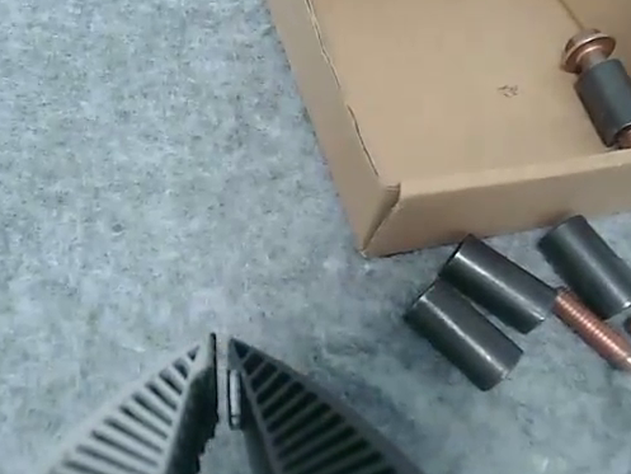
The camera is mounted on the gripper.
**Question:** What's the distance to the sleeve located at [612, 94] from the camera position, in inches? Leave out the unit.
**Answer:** 10.2

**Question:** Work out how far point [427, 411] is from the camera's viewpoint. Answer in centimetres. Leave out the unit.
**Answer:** 18.6

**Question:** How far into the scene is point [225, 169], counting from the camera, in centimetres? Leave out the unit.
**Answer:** 22.1

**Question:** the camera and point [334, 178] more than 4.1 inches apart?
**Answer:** Yes.

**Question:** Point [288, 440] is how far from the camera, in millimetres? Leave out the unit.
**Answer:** 96

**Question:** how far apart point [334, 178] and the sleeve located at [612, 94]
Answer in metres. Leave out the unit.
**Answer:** 0.132

